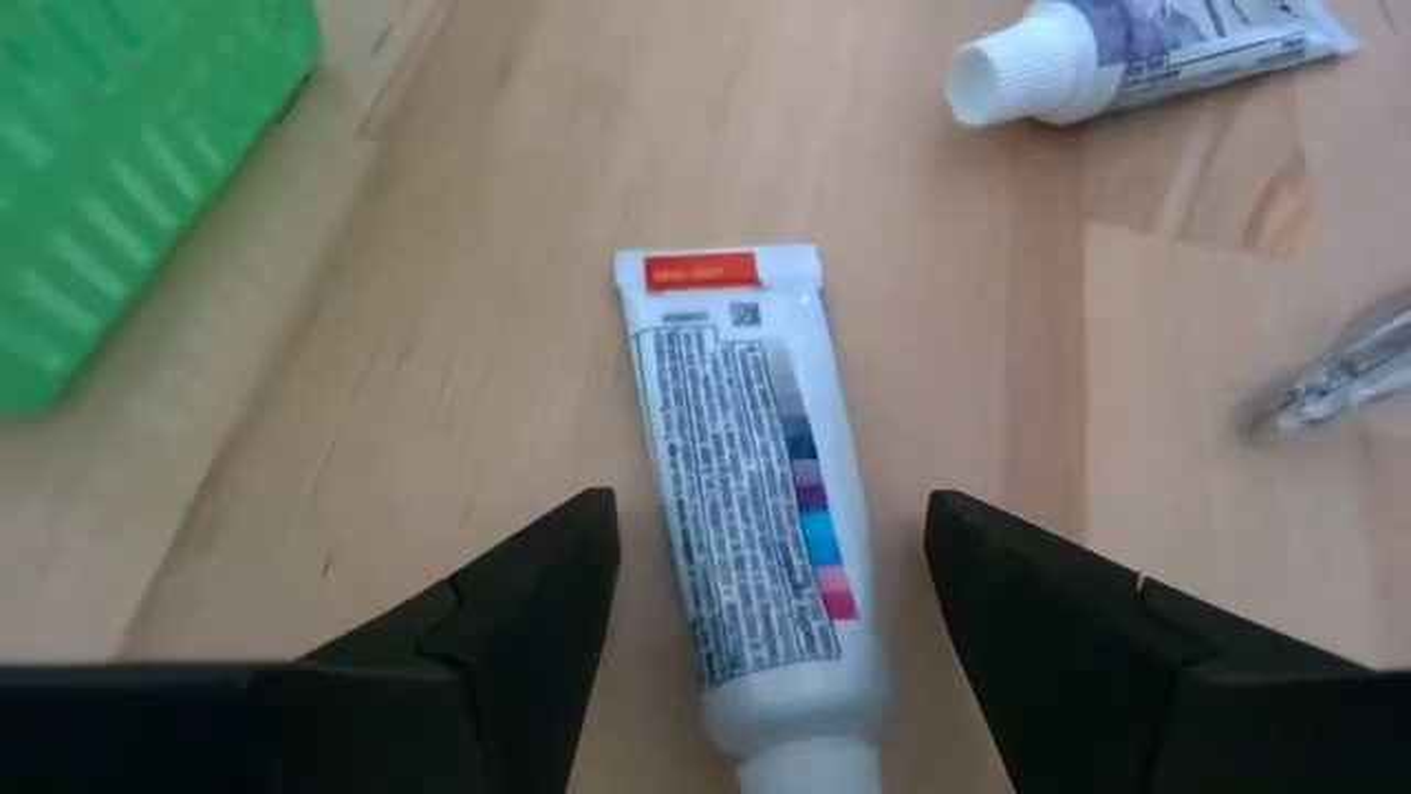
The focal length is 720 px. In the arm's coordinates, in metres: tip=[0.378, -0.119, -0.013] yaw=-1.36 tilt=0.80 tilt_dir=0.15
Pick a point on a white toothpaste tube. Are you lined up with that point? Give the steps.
White toothpaste tube: pixel (1090, 58)
Spot straight below the gripper: (777, 528)
Offset right in the picture ≈ 0.056 m
Offset up in the picture ≈ 0.079 m
Picture right, in the arm's axes = (cos(yaw), sin(yaw)) = (cos(-1.36), sin(-1.36)) = (0.209, -0.978)
Picture up, in the arm's axes = (-sin(yaw), cos(yaw)) = (0.978, 0.209)
Move = offset right × picture right + offset up × picture up = 0.056 × (0.209, -0.978) + 0.079 × (0.978, 0.209) = (0.089, -0.038) m
Goal = tip + move = (0.378, -0.119) + (0.089, -0.038) = (0.467, -0.157) m
Distance to move = √(0.089² + (-0.038)²) = 0.097 m
Lined up (within 0.02 m)? 0.097 ≥ 0.02, so no
